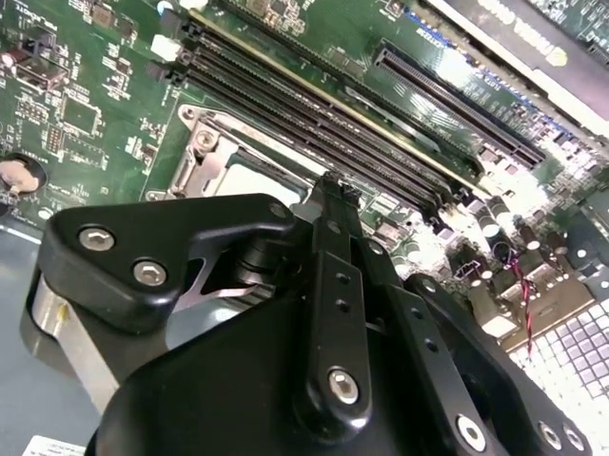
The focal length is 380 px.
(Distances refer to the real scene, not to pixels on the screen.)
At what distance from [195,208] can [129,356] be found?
0.04 m

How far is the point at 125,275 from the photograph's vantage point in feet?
0.22

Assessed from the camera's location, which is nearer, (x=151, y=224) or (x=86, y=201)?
(x=151, y=224)

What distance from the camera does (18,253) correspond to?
21.3 cm

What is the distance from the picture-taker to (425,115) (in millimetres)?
168

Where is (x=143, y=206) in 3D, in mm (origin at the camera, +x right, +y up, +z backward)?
(-37, 4, -87)

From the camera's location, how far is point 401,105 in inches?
6.54

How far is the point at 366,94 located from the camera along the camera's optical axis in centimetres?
15.9

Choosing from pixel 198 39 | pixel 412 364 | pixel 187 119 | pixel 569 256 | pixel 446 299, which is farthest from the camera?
pixel 569 256

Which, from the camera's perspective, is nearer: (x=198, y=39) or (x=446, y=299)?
(x=446, y=299)

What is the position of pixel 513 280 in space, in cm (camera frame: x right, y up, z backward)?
(11.8, -3.1, -21.0)

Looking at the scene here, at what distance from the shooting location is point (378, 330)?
91 millimetres

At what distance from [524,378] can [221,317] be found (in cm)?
19.6

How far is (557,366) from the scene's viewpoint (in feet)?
0.62

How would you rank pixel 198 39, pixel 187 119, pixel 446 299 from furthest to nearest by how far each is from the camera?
pixel 187 119 → pixel 198 39 → pixel 446 299

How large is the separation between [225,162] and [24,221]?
0.459ft

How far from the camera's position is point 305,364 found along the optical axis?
6.5 cm

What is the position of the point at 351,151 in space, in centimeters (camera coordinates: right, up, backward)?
(2.3, 3.6, -18.0)

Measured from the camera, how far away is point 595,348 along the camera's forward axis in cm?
17.6

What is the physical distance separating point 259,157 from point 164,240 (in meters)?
0.11

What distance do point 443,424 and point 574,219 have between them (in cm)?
18.2

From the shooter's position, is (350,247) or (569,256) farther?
(569,256)

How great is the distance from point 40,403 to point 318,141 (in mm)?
325
